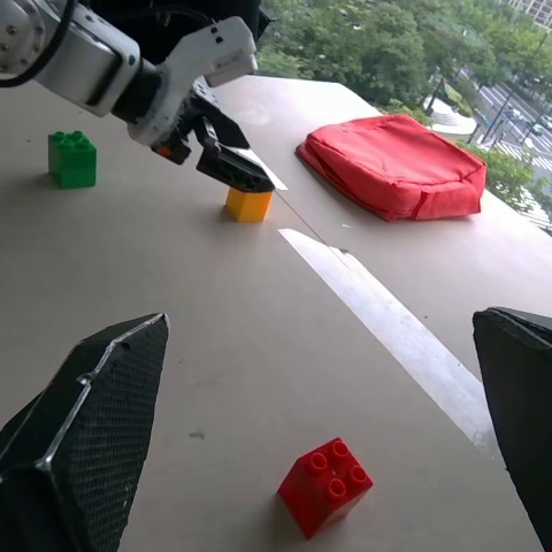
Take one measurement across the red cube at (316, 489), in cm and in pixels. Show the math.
Physical size ≈ 4.6 cm
Edges: (289, 510), (356, 460)
Size in the image = √((356 − 289)² + (510 − 460)²) = 84 px
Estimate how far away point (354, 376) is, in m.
0.327
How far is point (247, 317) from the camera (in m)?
0.344
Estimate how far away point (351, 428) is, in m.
0.292
